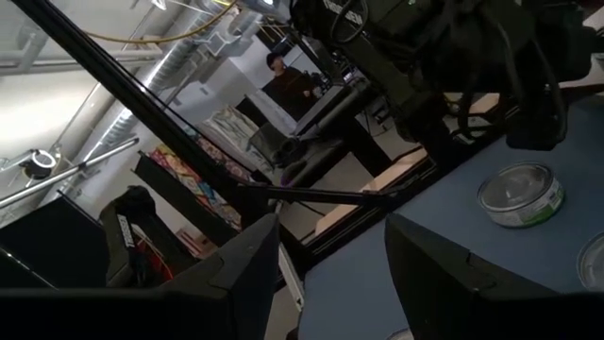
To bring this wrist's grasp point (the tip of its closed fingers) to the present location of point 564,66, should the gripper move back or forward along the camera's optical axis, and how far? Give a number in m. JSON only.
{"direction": "forward", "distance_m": 0.167}

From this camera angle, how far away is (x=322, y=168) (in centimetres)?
120.1

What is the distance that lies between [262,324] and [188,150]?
1.844ft

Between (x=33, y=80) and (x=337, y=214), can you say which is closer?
(x=337, y=214)

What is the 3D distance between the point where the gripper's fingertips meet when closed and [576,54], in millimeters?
316

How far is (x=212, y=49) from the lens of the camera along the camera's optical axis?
3838mm

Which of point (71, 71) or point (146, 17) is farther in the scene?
point (146, 17)

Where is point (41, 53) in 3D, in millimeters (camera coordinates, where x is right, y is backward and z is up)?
(-2017, -2335, 911)

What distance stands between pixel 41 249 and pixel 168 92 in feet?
9.212

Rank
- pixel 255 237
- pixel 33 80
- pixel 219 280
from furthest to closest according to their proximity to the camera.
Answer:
pixel 33 80, pixel 255 237, pixel 219 280

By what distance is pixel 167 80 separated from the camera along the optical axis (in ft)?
12.790

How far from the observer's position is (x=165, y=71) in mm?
3803

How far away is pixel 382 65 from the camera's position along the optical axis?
52.2 centimetres

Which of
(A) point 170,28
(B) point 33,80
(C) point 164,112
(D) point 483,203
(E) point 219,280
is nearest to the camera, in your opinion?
(E) point 219,280

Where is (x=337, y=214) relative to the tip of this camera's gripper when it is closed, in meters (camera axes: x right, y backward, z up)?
(0.069, -0.628, -0.085)

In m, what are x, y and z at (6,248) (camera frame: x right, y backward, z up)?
(-1.477, -1.507, -0.381)

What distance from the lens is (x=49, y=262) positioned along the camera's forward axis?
1.531 m

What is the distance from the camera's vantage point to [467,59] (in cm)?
27.0

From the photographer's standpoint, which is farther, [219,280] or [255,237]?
[255,237]

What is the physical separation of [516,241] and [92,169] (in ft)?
15.135

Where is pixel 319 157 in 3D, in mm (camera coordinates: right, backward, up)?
(60, -1203, 57)

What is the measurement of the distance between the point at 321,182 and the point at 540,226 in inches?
35.63

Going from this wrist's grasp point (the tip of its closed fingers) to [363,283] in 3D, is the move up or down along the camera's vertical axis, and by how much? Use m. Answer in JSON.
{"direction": "down", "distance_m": 0.160}

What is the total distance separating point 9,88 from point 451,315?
3542mm

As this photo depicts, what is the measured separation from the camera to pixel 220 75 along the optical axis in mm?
3931

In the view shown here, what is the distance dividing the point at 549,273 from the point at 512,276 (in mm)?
310

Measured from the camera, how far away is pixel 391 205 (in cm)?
58.8
